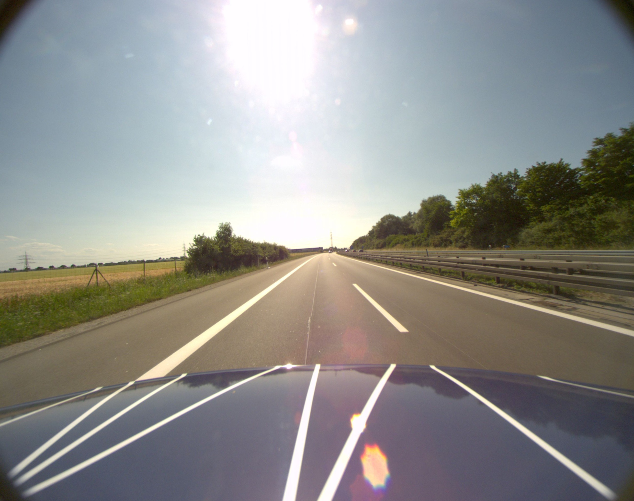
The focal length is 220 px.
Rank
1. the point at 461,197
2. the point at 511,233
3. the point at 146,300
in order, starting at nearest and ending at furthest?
the point at 146,300
the point at 511,233
the point at 461,197

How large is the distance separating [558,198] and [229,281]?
3515cm

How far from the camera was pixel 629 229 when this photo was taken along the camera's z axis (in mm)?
17261

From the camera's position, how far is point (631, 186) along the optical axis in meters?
17.5

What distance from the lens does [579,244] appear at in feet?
67.8

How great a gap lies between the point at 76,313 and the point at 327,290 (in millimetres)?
7744

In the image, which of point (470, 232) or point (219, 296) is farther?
point (470, 232)

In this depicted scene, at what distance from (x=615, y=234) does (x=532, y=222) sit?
9.53 metres

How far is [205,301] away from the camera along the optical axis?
26.3 ft

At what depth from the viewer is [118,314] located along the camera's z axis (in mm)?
6684

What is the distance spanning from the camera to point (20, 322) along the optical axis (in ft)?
18.6

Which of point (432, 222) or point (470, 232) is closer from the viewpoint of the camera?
point (470, 232)

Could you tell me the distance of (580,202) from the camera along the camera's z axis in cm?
2115

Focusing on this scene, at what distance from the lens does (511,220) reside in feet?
101

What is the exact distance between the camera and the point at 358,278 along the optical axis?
12877 mm

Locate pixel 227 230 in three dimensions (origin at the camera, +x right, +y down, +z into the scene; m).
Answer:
(-8.54, -2.16, 20.93)

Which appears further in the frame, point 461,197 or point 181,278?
point 461,197

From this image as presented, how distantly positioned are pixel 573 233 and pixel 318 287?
88.7 feet

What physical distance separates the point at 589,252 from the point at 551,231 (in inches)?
360

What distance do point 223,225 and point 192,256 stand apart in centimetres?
531

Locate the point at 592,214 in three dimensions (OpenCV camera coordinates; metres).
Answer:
(24.81, -3.47, 20.15)

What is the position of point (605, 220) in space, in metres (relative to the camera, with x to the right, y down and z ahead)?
(24.45, -2.81, 18.93)

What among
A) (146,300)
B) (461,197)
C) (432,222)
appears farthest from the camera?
(432,222)
